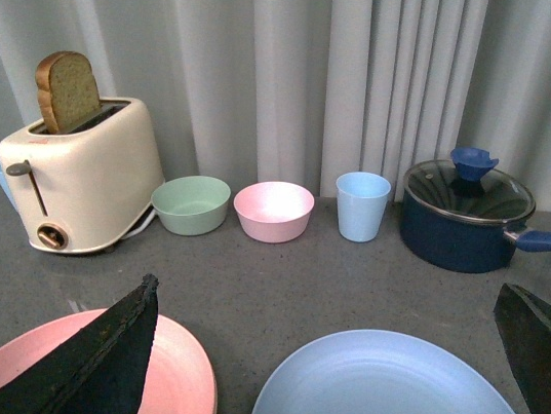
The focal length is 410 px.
- the depth at the surface at <397, 270>? Answer in millimeters.
- Around 526 millimetres.
- Is the surface at <474, 233> further away from the camera than the surface at <508, 328>? Answer yes or no.
- Yes.
- Depth of the surface at <113, 161> from the viewer? Answer in millimeters.
- Around 543 millimetres.
- I'd like to know which is nearer the camera: the surface at <487, 243> or the surface at <190, 121>.
- The surface at <487, 243>.
